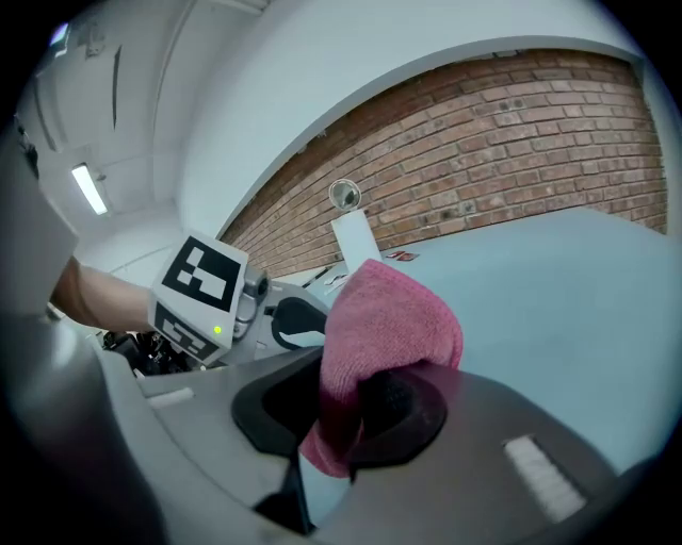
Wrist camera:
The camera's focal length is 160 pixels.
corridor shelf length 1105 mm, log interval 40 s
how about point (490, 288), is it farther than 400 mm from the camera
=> No.
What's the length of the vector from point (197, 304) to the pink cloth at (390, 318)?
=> Roughly 120 mm.
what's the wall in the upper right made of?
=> Red brick
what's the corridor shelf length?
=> 1105 mm
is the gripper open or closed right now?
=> Closed on something
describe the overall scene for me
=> A fisheye wrist view shows a gripper with dark fingertips holding a pink cloth over a light blue surface. To the left, an arm reaches in beside a second device carrying black and white square markers. Behind are a red brick wall section, white walls and a ceiling light.
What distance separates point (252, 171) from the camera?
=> Roughly 852 mm.
